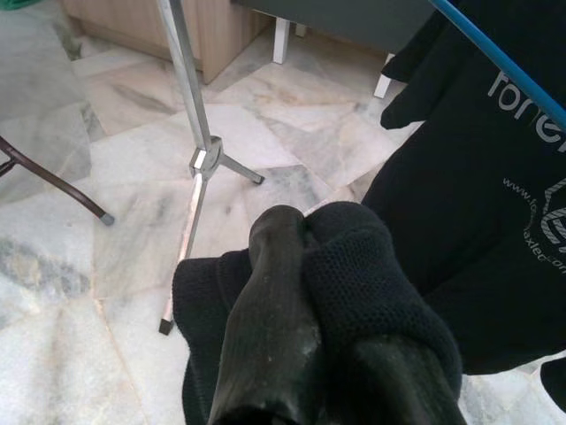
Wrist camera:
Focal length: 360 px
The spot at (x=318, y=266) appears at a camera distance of 0.067 m.
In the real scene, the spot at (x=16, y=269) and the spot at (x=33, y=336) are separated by 0.162 m, point to point.
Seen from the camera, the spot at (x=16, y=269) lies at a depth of 0.750 m.
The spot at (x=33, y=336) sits 0.681 m from the camera.
